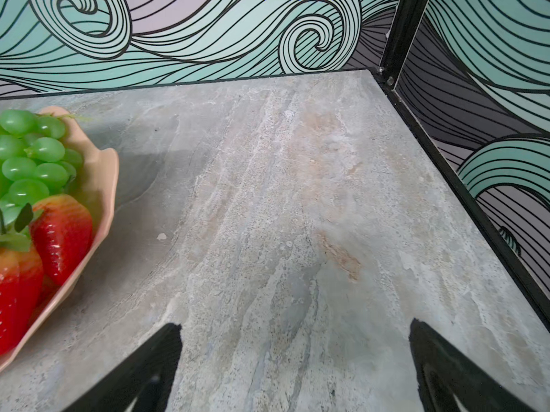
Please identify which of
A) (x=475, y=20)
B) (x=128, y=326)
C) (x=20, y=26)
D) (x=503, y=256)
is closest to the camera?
(x=128, y=326)

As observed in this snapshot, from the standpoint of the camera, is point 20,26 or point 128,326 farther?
point 20,26

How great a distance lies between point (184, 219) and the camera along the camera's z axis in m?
0.24

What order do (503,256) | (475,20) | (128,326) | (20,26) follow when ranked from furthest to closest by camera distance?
(20,26)
(475,20)
(503,256)
(128,326)

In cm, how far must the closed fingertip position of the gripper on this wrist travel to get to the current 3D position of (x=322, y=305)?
10.7

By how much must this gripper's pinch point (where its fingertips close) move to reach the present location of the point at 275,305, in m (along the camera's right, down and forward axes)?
(-0.006, 0.028, 0.099)

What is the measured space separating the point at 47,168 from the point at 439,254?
33.3cm

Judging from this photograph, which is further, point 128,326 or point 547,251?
point 547,251

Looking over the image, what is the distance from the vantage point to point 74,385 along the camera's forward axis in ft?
0.57

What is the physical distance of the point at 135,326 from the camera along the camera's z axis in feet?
0.63

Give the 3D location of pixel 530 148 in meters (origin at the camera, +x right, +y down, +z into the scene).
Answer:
(0.274, -0.058, 0.227)

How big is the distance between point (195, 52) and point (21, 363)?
1.308ft

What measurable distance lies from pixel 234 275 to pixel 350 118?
251mm

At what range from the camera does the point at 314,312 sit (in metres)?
0.19

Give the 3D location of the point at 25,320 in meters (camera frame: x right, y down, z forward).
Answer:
(-0.144, 0.062, 0.148)

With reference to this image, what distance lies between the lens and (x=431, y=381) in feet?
0.25

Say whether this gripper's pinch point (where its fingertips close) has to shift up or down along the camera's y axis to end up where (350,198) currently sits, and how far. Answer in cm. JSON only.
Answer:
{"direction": "up", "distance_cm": 5.7}

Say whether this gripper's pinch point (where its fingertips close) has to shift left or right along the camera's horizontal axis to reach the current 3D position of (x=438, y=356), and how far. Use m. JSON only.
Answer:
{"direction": "right", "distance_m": 0.047}

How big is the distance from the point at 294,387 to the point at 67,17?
1.635ft

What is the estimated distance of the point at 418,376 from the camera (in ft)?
0.28

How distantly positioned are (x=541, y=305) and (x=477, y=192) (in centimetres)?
15.5

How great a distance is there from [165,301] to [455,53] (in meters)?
0.44

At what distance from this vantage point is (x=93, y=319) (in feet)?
0.64

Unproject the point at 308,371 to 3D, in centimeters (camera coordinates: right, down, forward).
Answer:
(2.5, 11.3, 16.9)

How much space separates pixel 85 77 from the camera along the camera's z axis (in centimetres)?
39.1

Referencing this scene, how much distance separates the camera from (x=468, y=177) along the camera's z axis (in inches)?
12.12

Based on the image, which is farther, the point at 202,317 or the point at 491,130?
the point at 491,130
